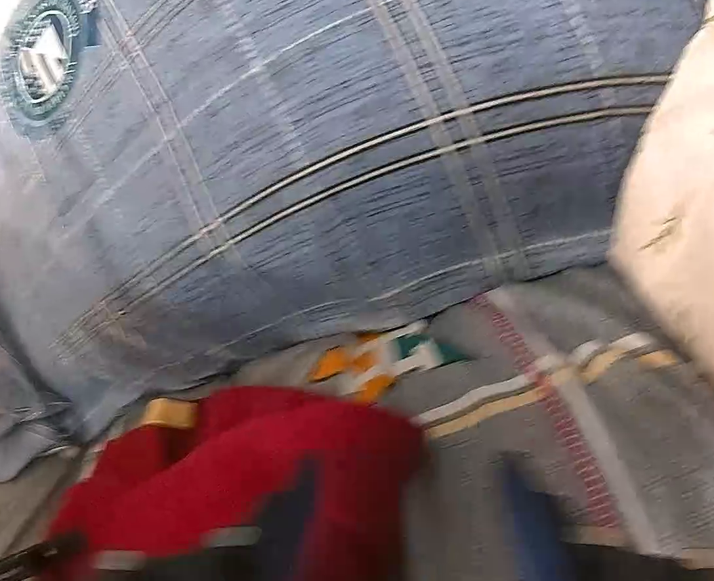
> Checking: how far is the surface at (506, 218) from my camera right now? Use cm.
around 20.4 cm
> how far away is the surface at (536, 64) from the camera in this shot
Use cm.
around 15.5 cm
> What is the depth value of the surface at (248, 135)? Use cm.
around 21.4 cm
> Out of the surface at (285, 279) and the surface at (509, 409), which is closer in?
the surface at (509, 409)
